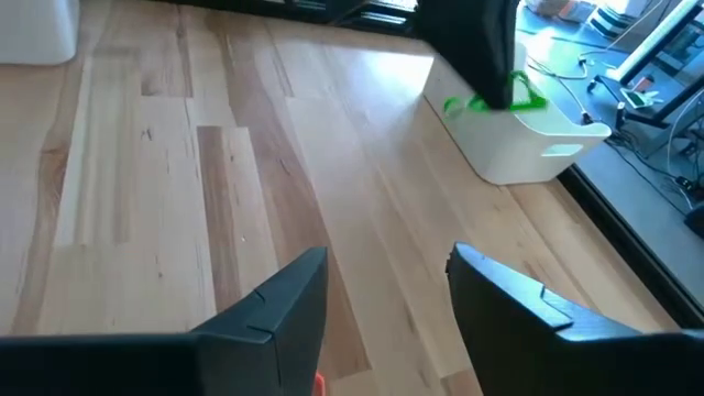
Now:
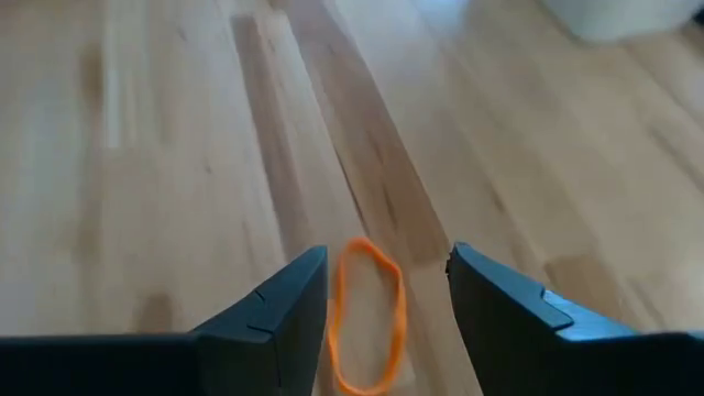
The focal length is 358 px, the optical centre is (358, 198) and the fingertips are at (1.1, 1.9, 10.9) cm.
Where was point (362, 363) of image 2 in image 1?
out of view
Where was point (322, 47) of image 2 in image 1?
[277, 166]
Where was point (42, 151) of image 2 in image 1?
out of view
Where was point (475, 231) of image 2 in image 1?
[390, 347]
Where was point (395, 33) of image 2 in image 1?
[339, 158]
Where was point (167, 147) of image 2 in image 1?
[121, 249]
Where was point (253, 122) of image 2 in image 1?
[206, 230]
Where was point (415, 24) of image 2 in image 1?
[356, 151]
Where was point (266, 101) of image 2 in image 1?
[221, 212]
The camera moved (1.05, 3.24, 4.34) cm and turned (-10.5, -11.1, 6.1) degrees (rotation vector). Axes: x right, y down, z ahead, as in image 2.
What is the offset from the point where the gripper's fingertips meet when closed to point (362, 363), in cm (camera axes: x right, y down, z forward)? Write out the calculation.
Same point in image 1: out of view, so can't triangulate
Depth ~ 16.4 cm
Right of the camera = (x - centre x) * depth / focal length = (362 - 358) * 16.4 / 358 = 0.2 cm
Down from the camera = (y - centre y) * depth / focal length = (363 - 198) * 16.4 / 358 = 7.6 cm
Offset = (right, down, depth) - fingertips = (0.2, 7.6, 16.4) - (1.1, 1.9, 10.9) = (-0.9, 5.7, 5.5) cm
Between the fingers? no
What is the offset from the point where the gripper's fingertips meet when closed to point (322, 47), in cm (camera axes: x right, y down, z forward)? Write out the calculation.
Same point in image 1: (277, 166)
Lens distortion: small
With the camera's turn undone = (277, 166) rotated by (10.5, 11.1, -6.1) degrees = (340, 105)
Parallax in y = 105 - 47 = 58 px
Pixels from centre = 105 - 198 = -93 px
Depth = (focal length * move down - pixels from centre * move ahead) / parallax = (358 * 3.24 - (-93) * 4.34) / 58 = (1159.92 - (-403.62)) / 58 = 1563.54 / 58 = 27.0 cm
Right of the camera = (x - centre x) * depth / focal length = (322 - 358) * 27.0 / 358 = -2.7 cm
Down from the camera = (y - centre y) * depth / focal length = (47 - 198) * 27.0 / 358 = -11.4 cm
Offset = (right, down, depth) - fingertips = (-2.7, -11.4, 27.0) - (1.1, 1.9, 10.9) = (-3.8, -13.3, 16.1) cm
Between the fingers? no
